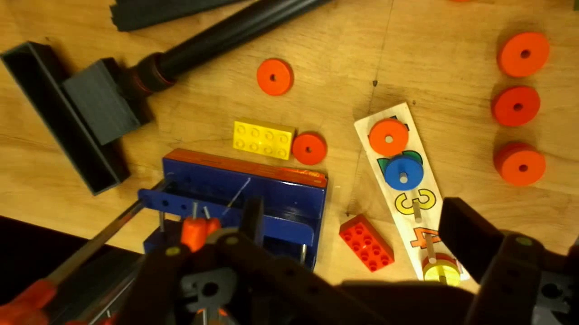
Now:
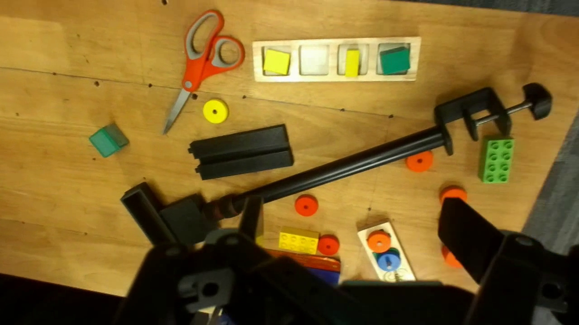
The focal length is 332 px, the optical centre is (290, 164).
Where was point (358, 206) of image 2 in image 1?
[356, 79]
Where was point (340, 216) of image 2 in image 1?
[328, 98]
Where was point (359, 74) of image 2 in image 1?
out of view
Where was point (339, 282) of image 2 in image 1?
[325, 214]
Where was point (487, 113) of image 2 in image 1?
out of view
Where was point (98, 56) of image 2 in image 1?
out of view
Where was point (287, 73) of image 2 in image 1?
out of view
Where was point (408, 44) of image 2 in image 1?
out of view
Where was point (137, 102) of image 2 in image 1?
out of view
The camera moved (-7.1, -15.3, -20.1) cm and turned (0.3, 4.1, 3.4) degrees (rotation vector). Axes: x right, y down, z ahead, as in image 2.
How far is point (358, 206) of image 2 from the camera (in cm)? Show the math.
Match in image 1: (356, 79)
Lens distortion: small
Without the rotation = (356, 79) rotated by (-0.3, -4.1, -3.4) degrees = (327, 79)
Disparity in y = 79 - 206 = -127 px
Pixels from centre = 79 - 164 = -85 px
Depth = (focal length * move down - pixels from centre * move ahead) / disparity = (332 * (-15.3) - (-85) * (-20.1)) / (-127) = (-5079.6 - 1708.5) / (-127) = -6788.1 / (-127) = 53.4 cm
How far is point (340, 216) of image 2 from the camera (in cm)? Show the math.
Match in image 1: (328, 98)
Lens distortion: small
Without the rotation = (328, 98) rotated by (-0.3, -4.1, -3.4) degrees = (300, 99)
Disparity in y = 99 - 216 = -117 px
Pixels from centre = 99 - 164 = -65 px
Depth = (focal length * move down - pixels from centre * move ahead) / disparity = (332 * (-15.3) - (-65) * (-20.1)) / (-117) = (-5079.6 - 1306.5) / (-117) = -6386.1 / (-117) = 54.6 cm
